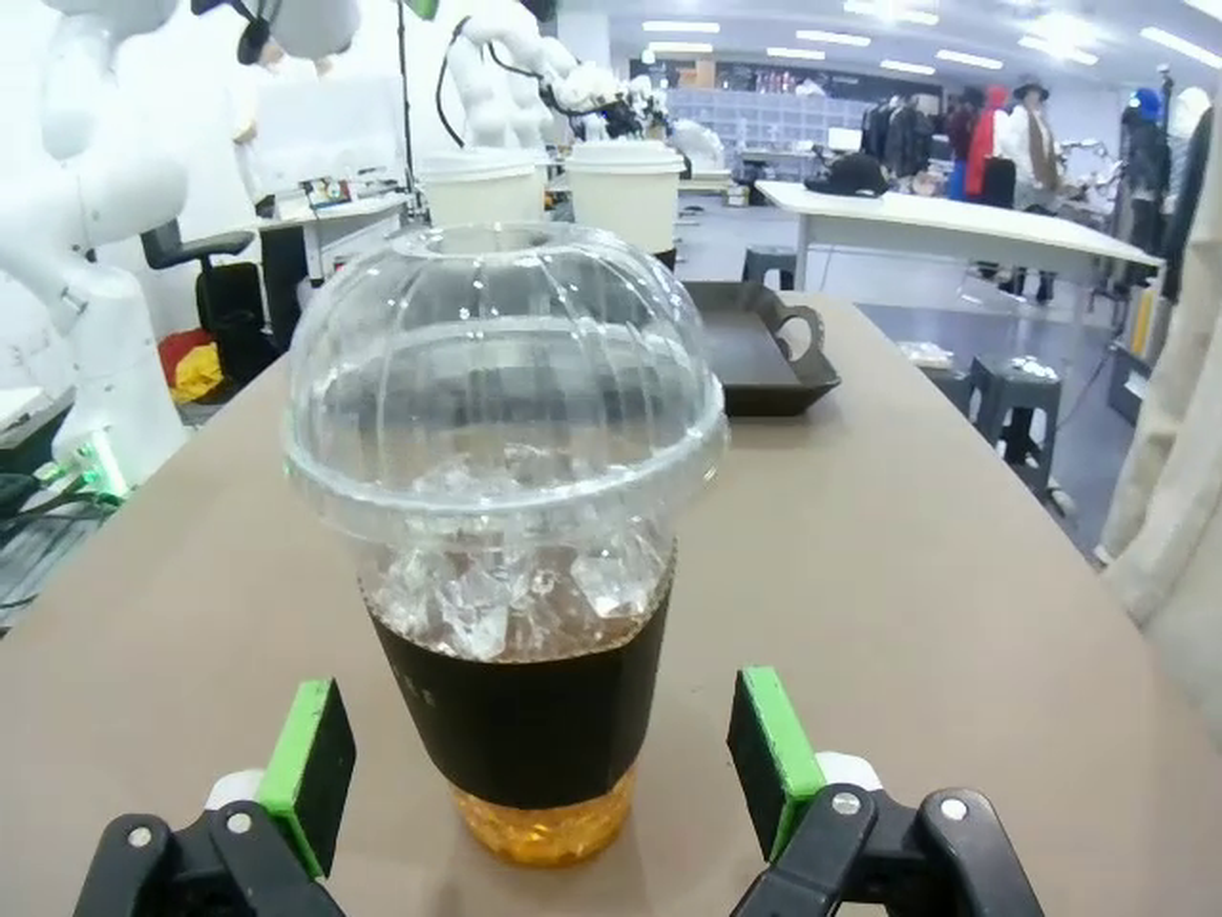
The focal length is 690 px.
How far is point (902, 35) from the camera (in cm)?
467.9
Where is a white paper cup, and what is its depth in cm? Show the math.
Location: (621, 180)
Edges: (570, 187), (677, 199)
Size in the image = √((677 − 570)² + (199 − 187)²) = 108 px
Physical size ≈ 9.8 cm
Depth = focal length × physical size / size in the image = 690 × 9.8 / 108 = 62.6 cm
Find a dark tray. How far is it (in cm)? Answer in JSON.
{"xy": [745, 352], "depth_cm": 58.4}
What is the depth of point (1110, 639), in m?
0.26
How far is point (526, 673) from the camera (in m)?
0.13
